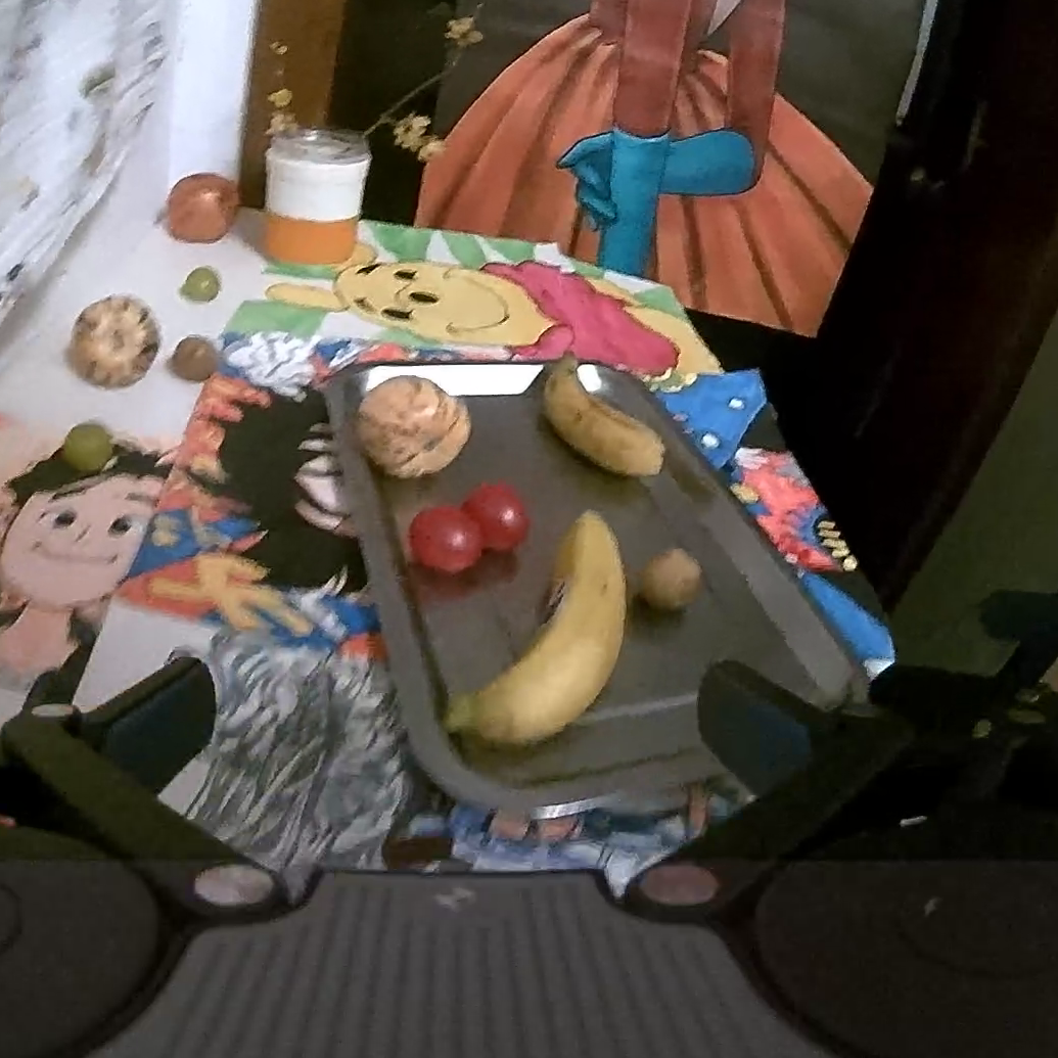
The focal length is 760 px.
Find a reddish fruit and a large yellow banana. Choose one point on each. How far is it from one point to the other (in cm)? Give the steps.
Reddish fruit: at (497, 508), depth ≈ 34.4 cm
Large yellow banana: at (564, 670), depth ≈ 26.1 cm
Difference in the image plane ≈ 5.8 cm
Depth difference = 34.4 - 26.1 = 8.3 cm
Straight-line distance = sqrt(difference in the image plane^2 + depth difference^2) = sqrt(5.8^2 + 8.3^2) = 10.1 cm
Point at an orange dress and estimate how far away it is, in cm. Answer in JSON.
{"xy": [764, 255], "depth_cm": 94.2}
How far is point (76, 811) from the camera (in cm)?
6.9
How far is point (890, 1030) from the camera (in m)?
0.036
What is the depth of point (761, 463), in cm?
46.8
